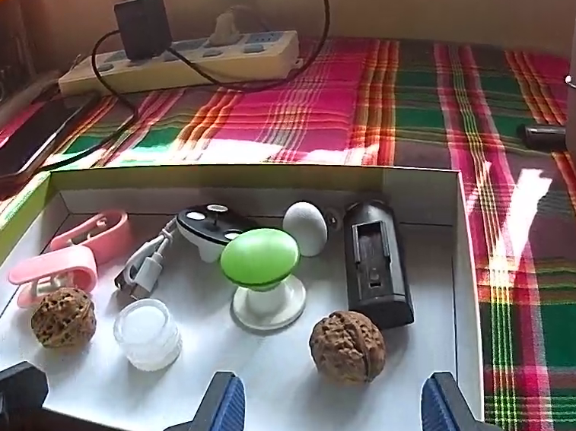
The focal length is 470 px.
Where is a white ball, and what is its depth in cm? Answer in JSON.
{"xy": [303, 222], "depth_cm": 21.7}
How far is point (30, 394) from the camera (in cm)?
13.1
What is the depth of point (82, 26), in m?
0.498
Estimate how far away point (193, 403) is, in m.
0.178
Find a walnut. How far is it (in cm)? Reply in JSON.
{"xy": [346, 342], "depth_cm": 16.7}
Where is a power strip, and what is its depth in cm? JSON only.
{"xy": [262, 54], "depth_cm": 38.4}
